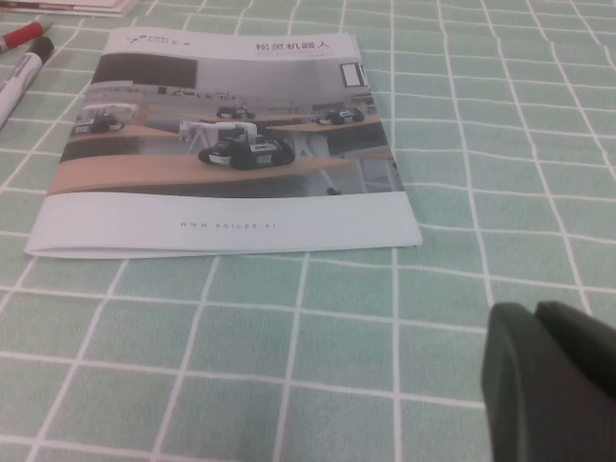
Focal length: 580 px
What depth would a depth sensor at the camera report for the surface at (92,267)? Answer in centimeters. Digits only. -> 30.8
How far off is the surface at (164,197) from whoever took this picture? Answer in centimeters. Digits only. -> 34.6
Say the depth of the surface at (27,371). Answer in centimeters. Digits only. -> 25.9
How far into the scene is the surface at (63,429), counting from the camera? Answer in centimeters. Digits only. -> 23.8
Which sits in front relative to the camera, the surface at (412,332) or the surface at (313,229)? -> surface at (412,332)
